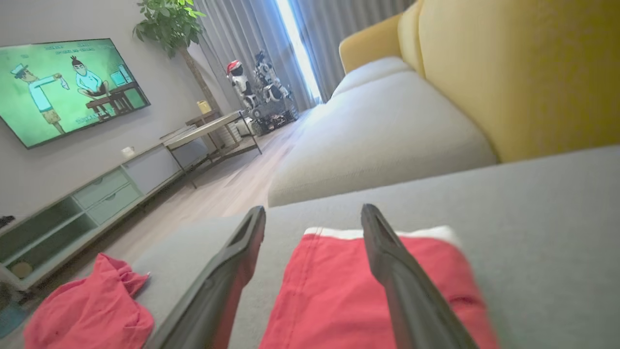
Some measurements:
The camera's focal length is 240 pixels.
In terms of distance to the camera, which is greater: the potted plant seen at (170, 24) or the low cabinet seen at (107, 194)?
potted plant
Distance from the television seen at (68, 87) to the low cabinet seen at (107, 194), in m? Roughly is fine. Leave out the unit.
1.0
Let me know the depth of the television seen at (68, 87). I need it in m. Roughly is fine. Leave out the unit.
2.0
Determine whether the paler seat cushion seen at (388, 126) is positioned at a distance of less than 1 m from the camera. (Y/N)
Y
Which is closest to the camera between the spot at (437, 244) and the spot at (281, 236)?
spot at (437, 244)
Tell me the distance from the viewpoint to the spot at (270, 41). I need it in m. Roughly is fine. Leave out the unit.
3.4
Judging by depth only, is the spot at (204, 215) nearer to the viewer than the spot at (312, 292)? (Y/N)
N
